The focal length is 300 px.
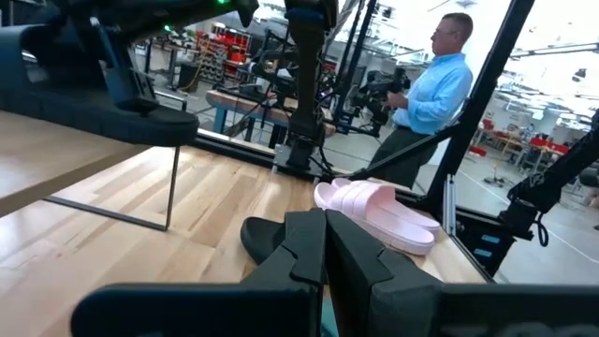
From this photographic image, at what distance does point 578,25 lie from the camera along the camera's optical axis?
3.34 metres

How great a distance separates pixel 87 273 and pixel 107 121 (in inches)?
6.43

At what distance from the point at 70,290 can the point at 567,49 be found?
4.77 meters

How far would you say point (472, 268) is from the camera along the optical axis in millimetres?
579

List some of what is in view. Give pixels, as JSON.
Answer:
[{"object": "blue shirt", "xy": [440, 84]}]

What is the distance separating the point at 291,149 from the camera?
2.611 ft

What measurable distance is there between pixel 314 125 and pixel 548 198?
2.106 feet

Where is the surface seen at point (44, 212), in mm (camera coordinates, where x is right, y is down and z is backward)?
(-333, 53, -388)

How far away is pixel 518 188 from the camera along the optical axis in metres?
0.83

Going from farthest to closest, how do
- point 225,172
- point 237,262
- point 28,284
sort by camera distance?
point 225,172, point 237,262, point 28,284

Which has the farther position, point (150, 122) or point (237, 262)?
point (237, 262)

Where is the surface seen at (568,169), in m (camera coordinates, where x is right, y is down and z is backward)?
(0.666, -0.003, -0.747)

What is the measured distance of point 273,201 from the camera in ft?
2.00

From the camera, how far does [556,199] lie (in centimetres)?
77.4

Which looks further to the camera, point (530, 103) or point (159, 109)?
point (530, 103)

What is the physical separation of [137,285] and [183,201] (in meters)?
0.51

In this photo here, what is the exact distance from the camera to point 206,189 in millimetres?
580

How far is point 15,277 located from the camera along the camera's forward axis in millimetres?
291
